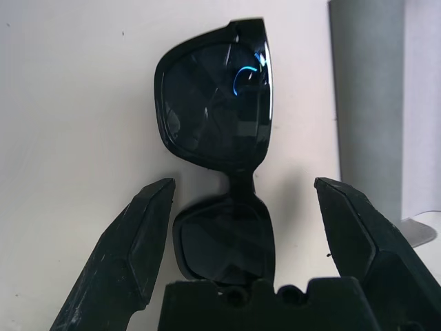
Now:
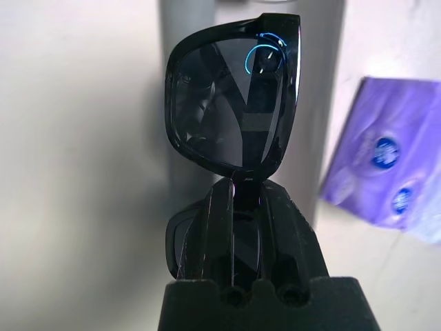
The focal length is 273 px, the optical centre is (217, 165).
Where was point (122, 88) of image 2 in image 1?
[302, 119]
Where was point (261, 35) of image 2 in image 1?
moved
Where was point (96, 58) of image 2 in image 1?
[282, 98]
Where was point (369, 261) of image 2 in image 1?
out of view
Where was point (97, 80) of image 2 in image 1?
[283, 116]
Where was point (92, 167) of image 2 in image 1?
[279, 193]
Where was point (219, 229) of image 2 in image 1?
on the gripper
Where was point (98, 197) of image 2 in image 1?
[283, 219]
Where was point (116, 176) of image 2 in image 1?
[297, 198]
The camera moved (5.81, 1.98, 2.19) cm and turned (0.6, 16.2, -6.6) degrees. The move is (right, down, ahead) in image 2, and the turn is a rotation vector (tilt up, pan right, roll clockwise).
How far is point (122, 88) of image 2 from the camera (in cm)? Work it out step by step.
In image 1: (302, 119)
Lens distortion: small
Without the rotation = (302, 119) rotated by (-0.6, -16.2, 6.6) degrees = (227, 129)
Disparity in x = 227 - 122 = 105 px
Pixels from centre = 227 - 217 = 10 px
Depth = (focal length × move right - pixels from centre × move ahead) / disparity = (273 × 5.81 - 10 × 2.19) / 105 = (1586.13 - 21.9) / 105 = 1564.23 / 105 = 14.9 cm
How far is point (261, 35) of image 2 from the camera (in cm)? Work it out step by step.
In image 1: it moved, so can't triangulate
Depth ≈ 10.2 cm
